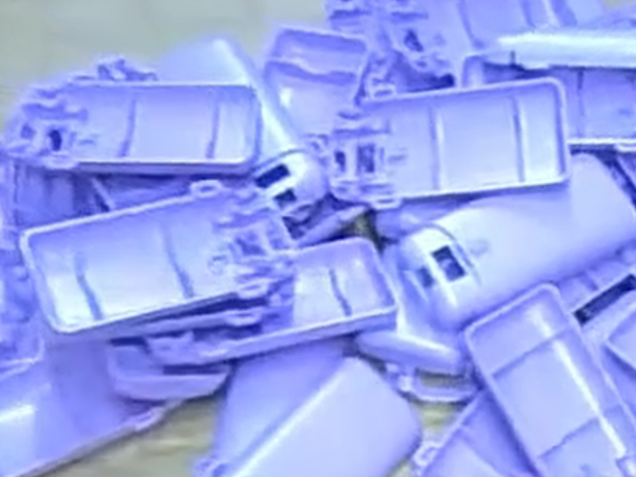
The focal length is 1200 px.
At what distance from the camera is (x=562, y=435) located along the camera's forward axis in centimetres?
43.6

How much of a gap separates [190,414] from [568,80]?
0.203 meters

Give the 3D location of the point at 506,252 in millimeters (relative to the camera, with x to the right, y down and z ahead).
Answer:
(72, 5, 455)

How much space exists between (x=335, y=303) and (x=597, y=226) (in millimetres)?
110

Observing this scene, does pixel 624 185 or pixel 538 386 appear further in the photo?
pixel 624 185

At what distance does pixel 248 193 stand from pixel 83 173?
64 millimetres

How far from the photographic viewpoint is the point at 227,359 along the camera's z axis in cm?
44.8

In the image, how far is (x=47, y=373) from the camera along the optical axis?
45.4 centimetres

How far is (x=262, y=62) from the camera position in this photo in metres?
0.533

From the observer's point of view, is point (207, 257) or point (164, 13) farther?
point (164, 13)

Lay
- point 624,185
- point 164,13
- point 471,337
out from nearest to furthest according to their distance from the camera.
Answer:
point 471,337 → point 624,185 → point 164,13

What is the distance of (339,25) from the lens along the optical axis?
554 millimetres

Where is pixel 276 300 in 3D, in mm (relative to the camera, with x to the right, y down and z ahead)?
(-16, 24, 454)

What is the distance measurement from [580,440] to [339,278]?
11.2 centimetres

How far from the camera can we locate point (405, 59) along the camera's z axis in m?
0.519

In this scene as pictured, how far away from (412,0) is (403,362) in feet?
0.561

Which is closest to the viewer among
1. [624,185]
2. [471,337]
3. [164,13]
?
[471,337]

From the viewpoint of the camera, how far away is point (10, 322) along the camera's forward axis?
0.469 m

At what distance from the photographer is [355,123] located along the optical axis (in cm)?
49.2

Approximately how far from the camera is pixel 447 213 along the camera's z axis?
0.468 meters

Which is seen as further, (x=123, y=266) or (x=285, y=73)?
(x=285, y=73)

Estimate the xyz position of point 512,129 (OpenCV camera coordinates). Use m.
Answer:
(0.077, -0.043, 0.470)

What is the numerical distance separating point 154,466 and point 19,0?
26.9 centimetres
